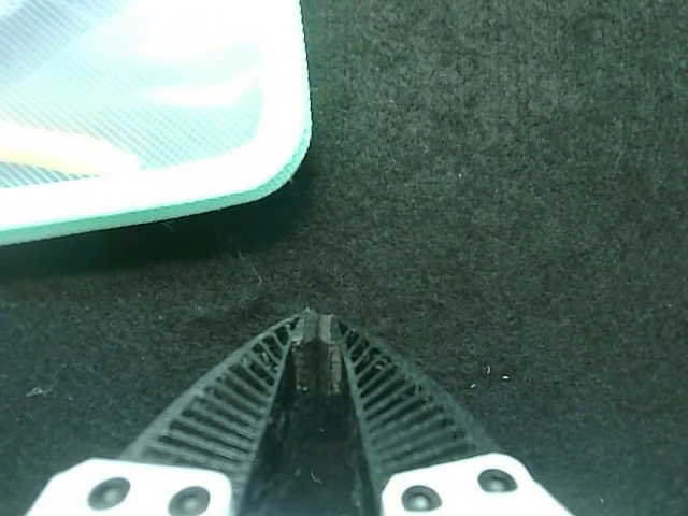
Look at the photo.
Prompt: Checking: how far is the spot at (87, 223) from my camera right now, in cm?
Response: 15.1 cm

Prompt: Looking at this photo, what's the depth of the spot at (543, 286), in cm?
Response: 15.6 cm

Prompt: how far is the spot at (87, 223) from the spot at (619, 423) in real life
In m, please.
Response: 0.174 m

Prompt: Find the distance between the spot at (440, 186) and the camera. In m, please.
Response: 0.163 m

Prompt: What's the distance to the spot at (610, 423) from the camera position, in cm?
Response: 14.8 cm

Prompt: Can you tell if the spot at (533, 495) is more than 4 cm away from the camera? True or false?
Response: true

